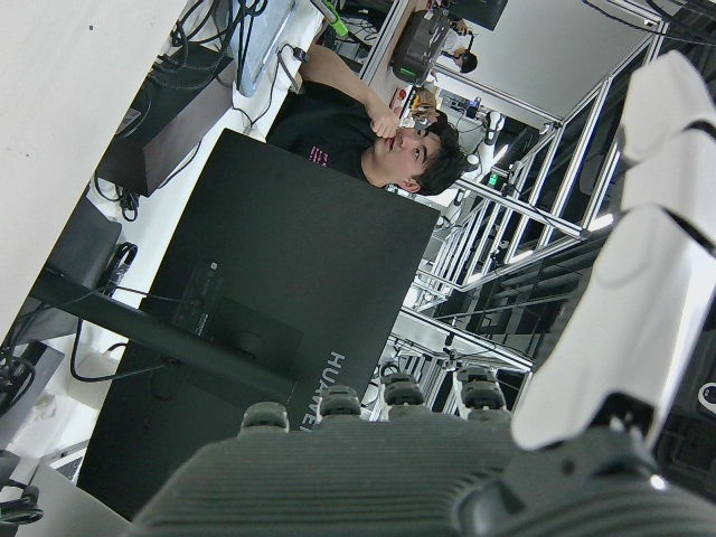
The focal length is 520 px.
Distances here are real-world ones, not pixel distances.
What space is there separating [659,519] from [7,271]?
0.50 m

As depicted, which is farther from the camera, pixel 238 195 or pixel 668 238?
pixel 238 195

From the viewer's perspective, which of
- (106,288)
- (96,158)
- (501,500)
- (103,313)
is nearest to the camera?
(501,500)

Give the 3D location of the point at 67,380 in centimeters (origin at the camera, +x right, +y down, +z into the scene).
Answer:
(-43.7, 16.3, 77.6)

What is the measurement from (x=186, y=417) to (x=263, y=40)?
612 millimetres

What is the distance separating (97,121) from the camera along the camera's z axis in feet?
1.54

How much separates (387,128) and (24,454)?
1111mm

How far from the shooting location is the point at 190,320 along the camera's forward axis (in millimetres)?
670

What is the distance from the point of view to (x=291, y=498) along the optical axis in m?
0.08

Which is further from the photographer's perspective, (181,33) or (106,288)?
(106,288)

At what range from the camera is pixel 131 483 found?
2.248ft

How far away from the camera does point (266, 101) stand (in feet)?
3.68

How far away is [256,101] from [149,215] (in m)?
0.38

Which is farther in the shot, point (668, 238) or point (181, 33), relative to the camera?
point (181, 33)

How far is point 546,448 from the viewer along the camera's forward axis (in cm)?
7.6

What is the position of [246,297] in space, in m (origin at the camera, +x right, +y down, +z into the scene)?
(-0.144, 0.032, 0.662)

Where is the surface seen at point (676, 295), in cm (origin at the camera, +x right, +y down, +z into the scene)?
(4.5, 0.3, 7.4)

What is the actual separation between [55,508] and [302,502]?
86.6 cm

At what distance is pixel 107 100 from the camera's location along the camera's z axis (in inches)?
18.59

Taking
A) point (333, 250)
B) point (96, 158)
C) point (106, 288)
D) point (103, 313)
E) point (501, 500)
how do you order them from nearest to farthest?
point (501, 500) → point (96, 158) → point (103, 313) → point (333, 250) → point (106, 288)

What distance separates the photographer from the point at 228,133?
0.70 m

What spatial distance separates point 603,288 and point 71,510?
88.9cm

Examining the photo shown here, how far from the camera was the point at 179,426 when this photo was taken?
0.67 m
